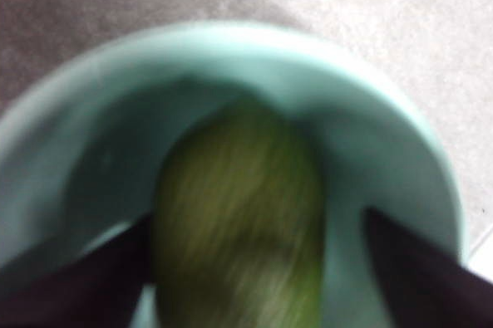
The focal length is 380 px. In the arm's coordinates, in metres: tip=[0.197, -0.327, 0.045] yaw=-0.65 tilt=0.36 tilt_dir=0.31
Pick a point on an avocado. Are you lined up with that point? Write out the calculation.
Avocado: pixel (241, 220)
Spot straight below the gripper: (266, 219)
Gap right in the image ≈ -0.013 m
Gap up in the image ≈ 0.010 m
Image right, in the arm's axes = (cos(yaw), sin(yaw)) = (cos(-0.65), sin(-0.65)) = (0.796, -0.605)
Image up, in the arm's axes = (-sin(yaw), cos(yaw)) = (0.605, 0.796)
Move = gap right × image right + gap up × image up = -0.013 × (0.796, -0.605) + 0.010 × (0.605, 0.796) = (-0.004, 0.016) m
Target = tip + move = (0.197, -0.327) + (-0.004, 0.016) = (0.193, -0.311) m
Length of the move = √((-0.004)² + 0.016²) = 0.016 m
Lined up (within 0.02 m)? 0.016 < 0.02, so yes
